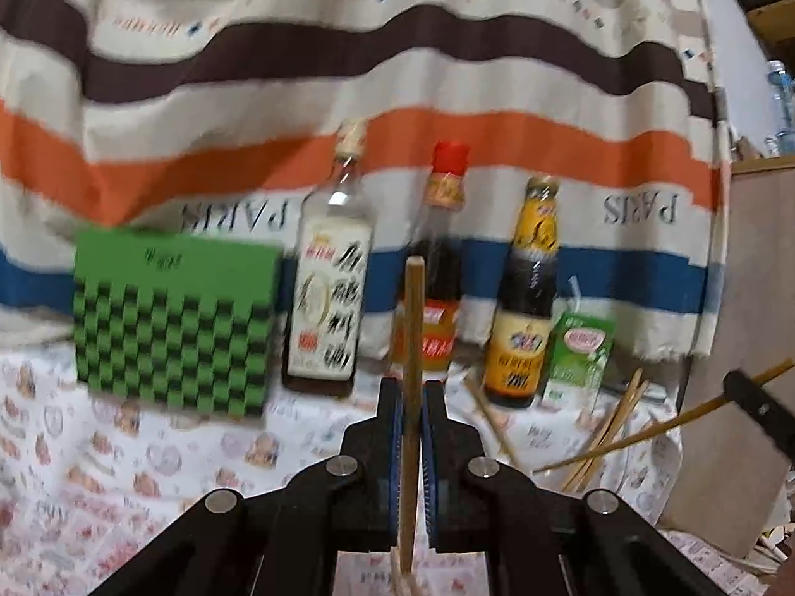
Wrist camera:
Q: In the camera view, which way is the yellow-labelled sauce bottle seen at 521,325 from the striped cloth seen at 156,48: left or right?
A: right
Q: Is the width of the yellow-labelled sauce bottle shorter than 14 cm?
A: Yes
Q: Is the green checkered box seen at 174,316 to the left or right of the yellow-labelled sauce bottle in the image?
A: left
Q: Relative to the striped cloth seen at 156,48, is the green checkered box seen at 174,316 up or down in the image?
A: down
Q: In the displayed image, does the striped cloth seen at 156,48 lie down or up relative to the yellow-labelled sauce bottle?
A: up
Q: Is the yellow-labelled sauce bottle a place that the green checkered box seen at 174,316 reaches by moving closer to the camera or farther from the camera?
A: farther
